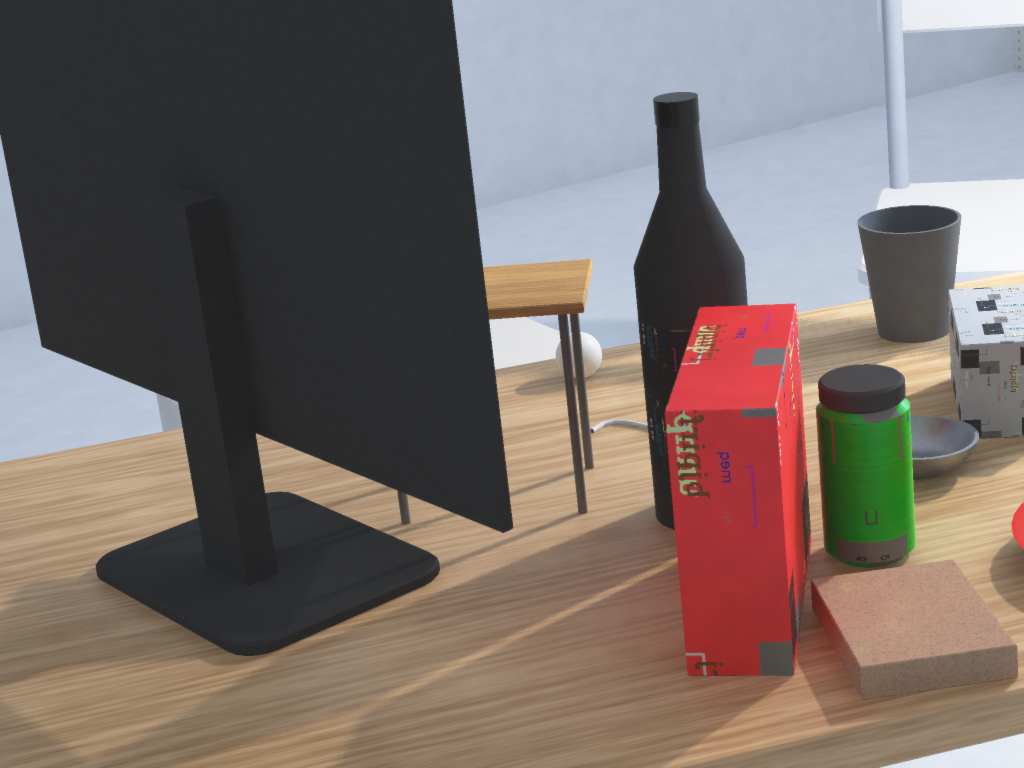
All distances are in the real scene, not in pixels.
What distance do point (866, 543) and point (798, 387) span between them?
0.367 feet

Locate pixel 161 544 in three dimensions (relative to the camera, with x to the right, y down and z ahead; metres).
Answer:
(-0.255, 0.117, 1.483)

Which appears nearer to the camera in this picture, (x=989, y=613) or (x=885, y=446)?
(x=989, y=613)

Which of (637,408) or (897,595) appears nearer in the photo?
(897,595)

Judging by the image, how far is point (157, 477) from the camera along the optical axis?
5.374ft

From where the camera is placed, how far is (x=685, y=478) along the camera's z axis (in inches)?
46.73

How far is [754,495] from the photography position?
1.183m

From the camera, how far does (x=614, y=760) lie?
1150 mm

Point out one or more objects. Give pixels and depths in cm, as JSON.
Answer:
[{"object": "box", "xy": [740, 490], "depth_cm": 118.3}]

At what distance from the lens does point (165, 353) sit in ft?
4.761

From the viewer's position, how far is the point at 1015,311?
61.57 inches

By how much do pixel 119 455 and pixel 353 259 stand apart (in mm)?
545

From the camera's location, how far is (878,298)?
5.730 feet

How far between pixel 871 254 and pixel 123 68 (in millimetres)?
677

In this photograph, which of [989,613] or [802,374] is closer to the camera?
[989,613]

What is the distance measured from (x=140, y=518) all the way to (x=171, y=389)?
146 millimetres

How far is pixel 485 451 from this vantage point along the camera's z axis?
1.170 metres

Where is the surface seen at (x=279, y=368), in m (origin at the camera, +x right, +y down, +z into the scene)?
(-0.151, -0.010, 1.329)
